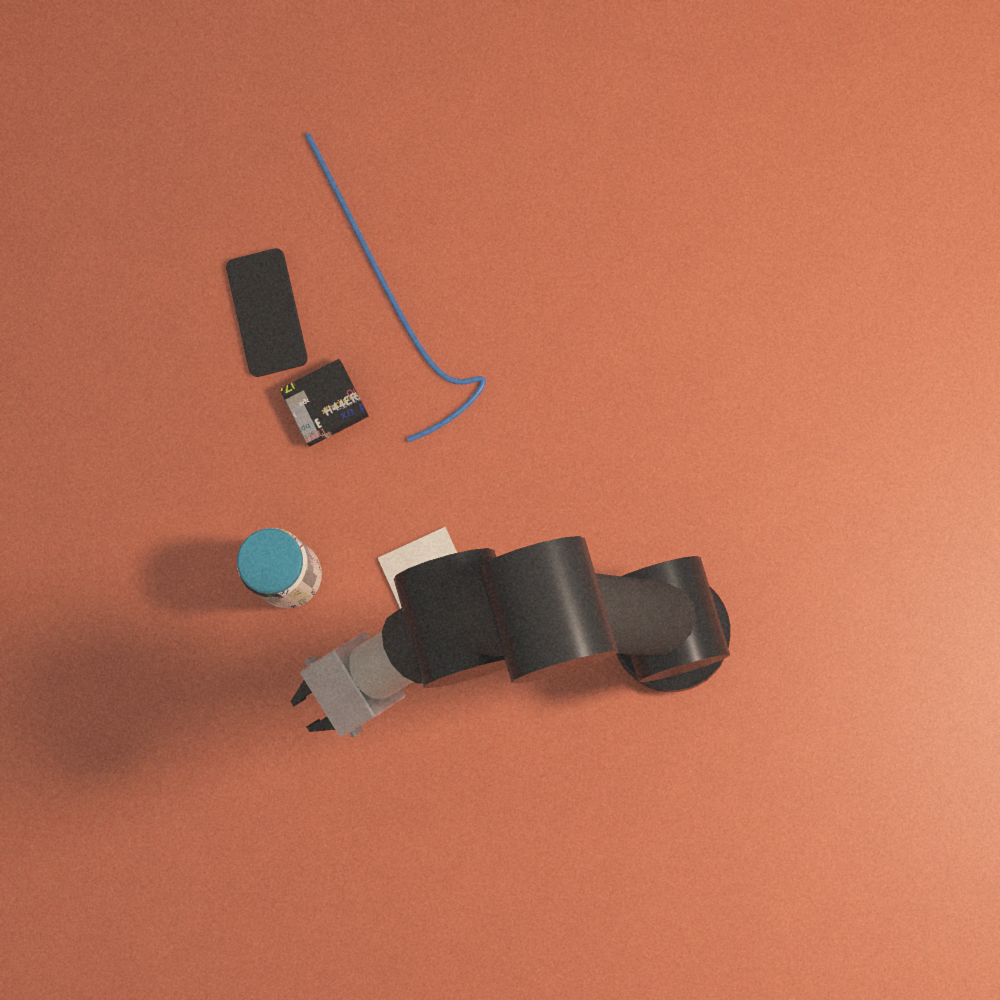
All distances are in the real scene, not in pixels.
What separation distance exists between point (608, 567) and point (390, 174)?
0.525m

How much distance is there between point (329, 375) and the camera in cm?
273.0

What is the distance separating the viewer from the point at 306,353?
2.756 meters

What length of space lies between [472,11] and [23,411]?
0.700 m

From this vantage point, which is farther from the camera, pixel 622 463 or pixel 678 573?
pixel 622 463

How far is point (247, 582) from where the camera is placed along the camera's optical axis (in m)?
2.593

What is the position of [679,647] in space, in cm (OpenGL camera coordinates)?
(18.5, -15.2, -247.4)

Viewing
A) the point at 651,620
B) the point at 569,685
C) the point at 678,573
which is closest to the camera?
the point at 651,620

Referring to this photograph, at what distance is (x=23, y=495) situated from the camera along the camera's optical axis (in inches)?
108.77

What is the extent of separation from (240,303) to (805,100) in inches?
27.19

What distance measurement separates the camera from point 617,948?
2629 mm

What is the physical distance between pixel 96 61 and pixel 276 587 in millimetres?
702

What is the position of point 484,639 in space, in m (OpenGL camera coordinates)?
(-0.014, -0.128, -2.199)

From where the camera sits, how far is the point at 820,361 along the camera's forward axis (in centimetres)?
271.2

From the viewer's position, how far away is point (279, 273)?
9.090 feet

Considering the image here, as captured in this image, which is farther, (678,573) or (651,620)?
(678,573)

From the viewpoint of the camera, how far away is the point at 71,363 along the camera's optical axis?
2.783m
